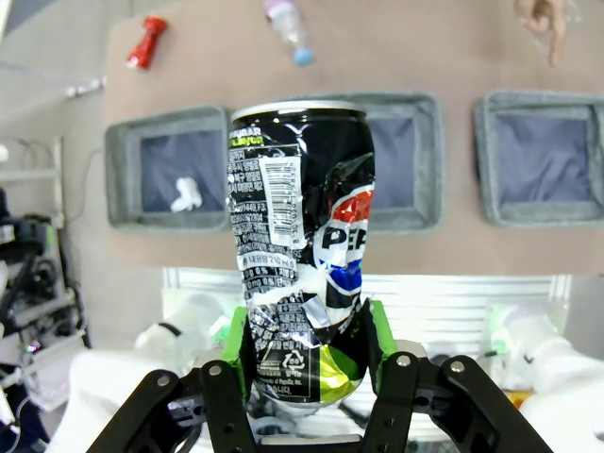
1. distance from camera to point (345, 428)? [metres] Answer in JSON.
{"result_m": 0.833}
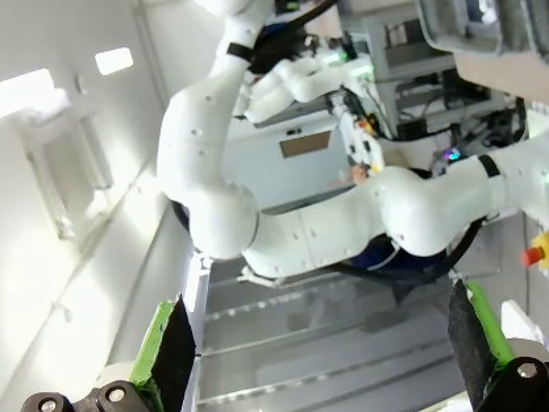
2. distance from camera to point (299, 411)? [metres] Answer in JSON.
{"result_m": 3.828}
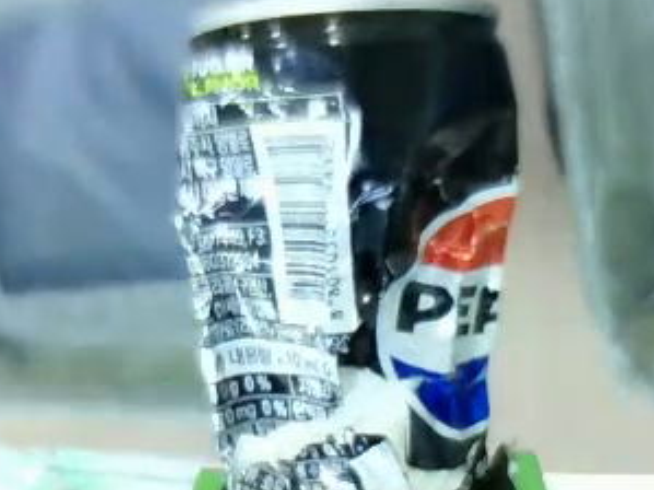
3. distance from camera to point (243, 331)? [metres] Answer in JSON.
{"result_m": 0.120}
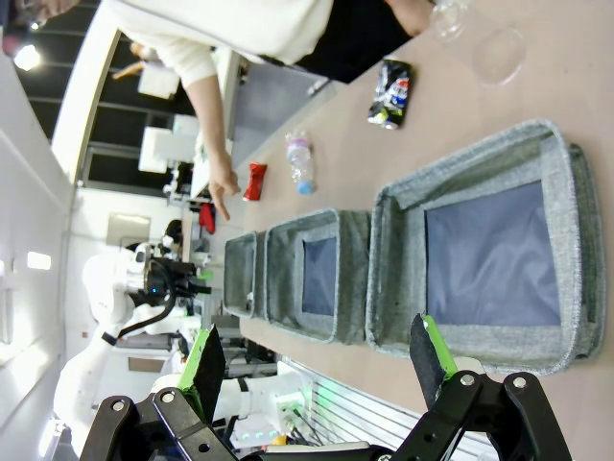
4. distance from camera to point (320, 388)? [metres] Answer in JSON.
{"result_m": 0.934}
